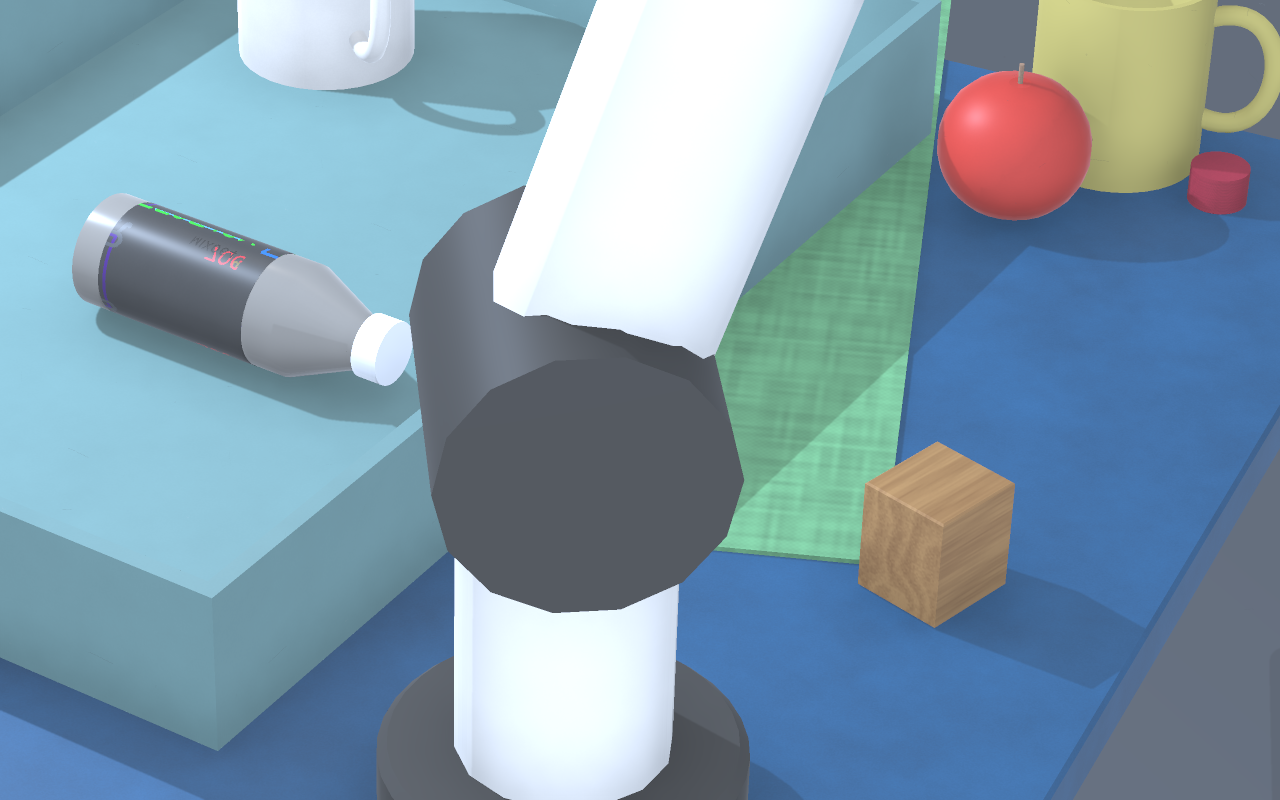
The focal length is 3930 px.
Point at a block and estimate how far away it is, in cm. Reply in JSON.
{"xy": [935, 533], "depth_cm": 161.6}
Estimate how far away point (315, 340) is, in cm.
174.2
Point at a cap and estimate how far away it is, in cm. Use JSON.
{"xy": [1218, 182], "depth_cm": 192.1}
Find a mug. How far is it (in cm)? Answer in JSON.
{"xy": [1146, 81], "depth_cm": 191.2}
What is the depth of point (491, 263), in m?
1.413
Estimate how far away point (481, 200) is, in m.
1.912
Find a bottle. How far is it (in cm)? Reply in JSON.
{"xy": [232, 294], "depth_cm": 175.2}
